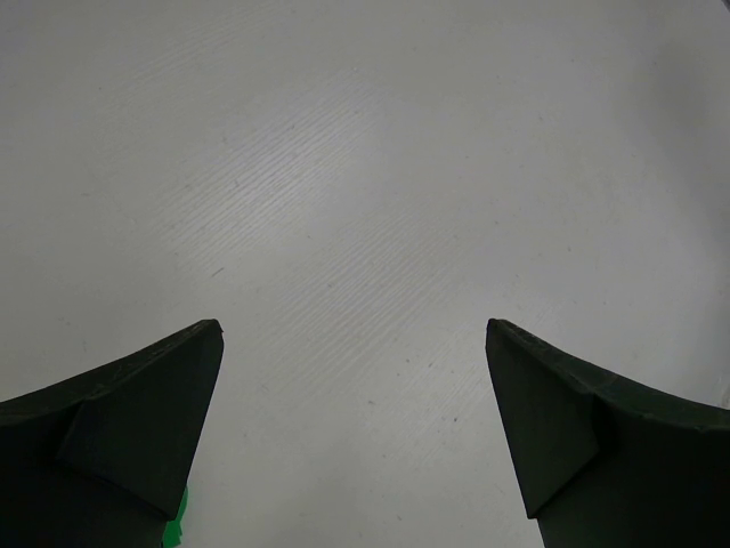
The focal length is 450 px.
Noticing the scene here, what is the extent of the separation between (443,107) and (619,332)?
0.272 m

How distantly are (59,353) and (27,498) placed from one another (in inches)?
10.00

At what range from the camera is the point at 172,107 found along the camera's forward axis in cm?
32.2

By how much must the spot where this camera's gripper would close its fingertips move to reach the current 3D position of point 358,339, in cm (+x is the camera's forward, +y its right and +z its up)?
(19.2, -0.1, -2.9)

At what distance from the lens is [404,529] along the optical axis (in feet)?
1.090

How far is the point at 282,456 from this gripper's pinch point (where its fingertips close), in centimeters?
20.2

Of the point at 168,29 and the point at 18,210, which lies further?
the point at 168,29

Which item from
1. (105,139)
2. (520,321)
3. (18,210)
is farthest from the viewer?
(520,321)

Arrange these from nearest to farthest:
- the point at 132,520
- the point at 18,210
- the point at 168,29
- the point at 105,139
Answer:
the point at 132,520
the point at 18,210
the point at 105,139
the point at 168,29

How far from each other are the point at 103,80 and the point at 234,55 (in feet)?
0.312

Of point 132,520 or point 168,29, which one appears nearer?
point 132,520

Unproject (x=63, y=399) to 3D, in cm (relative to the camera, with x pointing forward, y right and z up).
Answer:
(8.3, -5.7, -2.2)

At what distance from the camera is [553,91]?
0.446 metres

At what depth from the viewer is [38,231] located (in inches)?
11.16

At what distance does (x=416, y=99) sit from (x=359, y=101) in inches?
2.12

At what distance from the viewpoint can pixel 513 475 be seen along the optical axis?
368 mm

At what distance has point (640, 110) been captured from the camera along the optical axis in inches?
19.08

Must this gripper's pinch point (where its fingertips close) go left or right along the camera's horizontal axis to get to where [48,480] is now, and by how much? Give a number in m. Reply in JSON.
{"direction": "left", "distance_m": 0.046}

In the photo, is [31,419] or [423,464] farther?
[423,464]

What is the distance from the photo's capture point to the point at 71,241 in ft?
0.947

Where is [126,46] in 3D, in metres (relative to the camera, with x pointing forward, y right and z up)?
(0.318, -0.175, 0.169)

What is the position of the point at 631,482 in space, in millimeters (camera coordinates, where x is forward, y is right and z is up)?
(68, 41, -31)

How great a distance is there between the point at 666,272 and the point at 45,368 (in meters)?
0.549

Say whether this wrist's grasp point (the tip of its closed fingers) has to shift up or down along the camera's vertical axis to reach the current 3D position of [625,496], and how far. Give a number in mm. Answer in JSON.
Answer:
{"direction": "down", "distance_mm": 18}

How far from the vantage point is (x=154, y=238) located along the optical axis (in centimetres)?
30.6

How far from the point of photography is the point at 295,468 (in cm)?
31.3

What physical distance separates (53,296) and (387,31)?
1.102 ft
